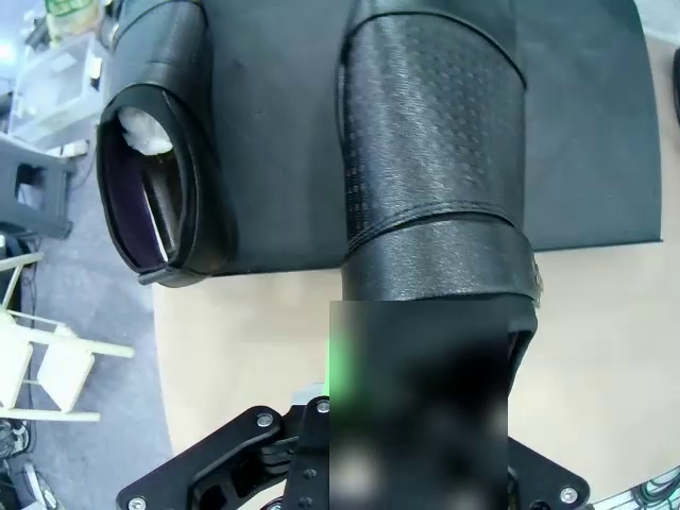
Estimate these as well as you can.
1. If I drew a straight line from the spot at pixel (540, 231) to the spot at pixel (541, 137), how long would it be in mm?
about 77 mm
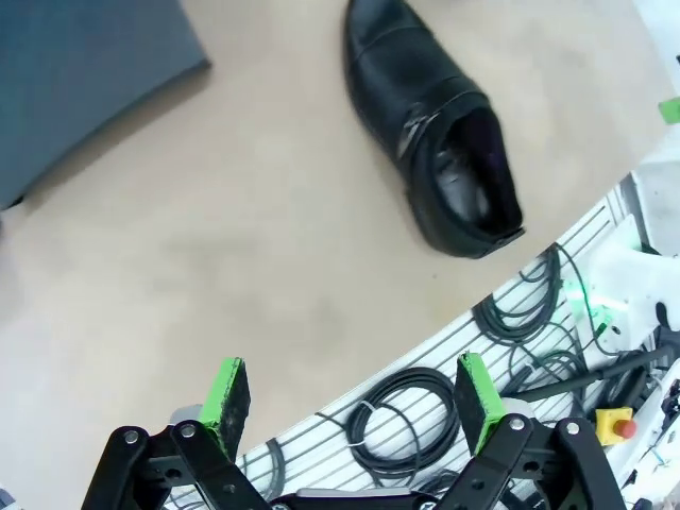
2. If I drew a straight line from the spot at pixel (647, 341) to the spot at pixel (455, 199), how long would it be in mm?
about 724 mm
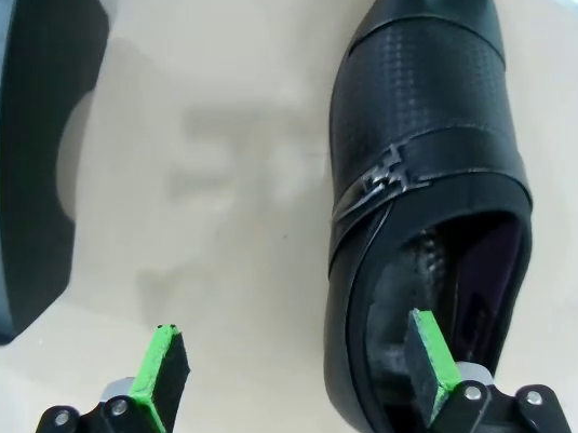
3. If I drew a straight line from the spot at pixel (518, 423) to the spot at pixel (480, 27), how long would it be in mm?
about 179 mm
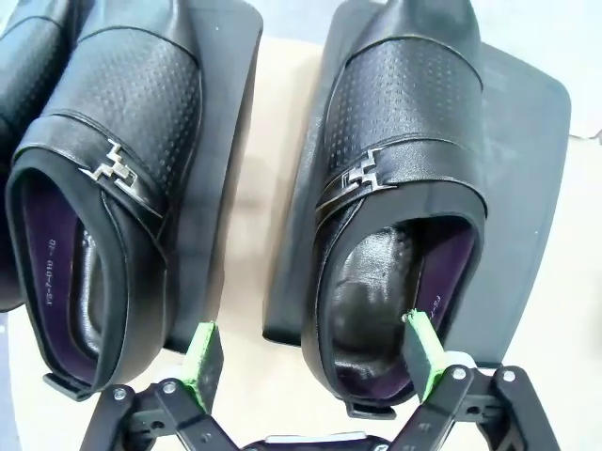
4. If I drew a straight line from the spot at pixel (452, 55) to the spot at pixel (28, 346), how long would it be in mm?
about 475 mm
